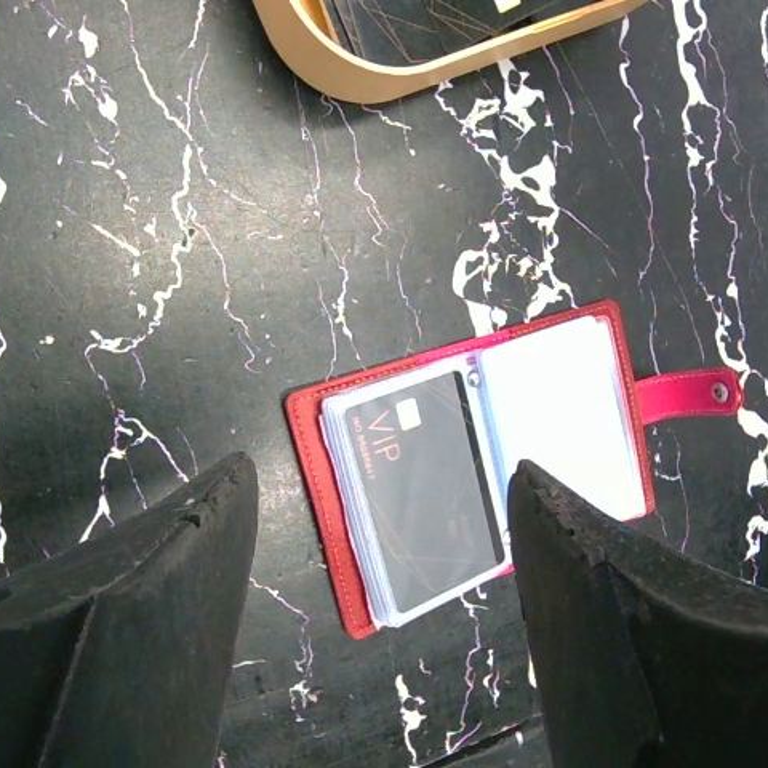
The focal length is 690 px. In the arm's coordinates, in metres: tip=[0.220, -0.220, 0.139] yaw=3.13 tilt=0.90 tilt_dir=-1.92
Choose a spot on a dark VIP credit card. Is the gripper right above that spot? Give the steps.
Dark VIP credit card: at (431, 480)
Where the gripper would land: (260, 425)
Offset right in the picture: about 0.065 m
Offset up in the picture: about -0.023 m
Picture right, in the arm's axes = (cos(yaw), sin(yaw)) = (cos(3.13), sin(3.13)) = (-1.000, 0.012)
Picture up, in the arm's axes = (-sin(yaw), cos(yaw)) = (-0.012, -1.000)
Move = offset right * picture right + offset up * picture up = 0.065 * (-1.000, 0.012) + (-0.023) * (-0.012, -1.000) = (-0.065, 0.024) m
Target = tip + move = (0.220, -0.220) + (-0.065, 0.024) = (0.155, -0.196) m
Length of the move = sqrt((-0.065)^2 + 0.024^2) = 0.069 m
Lined up (within 0.02 m)? 0.069 >= 0.02, so no
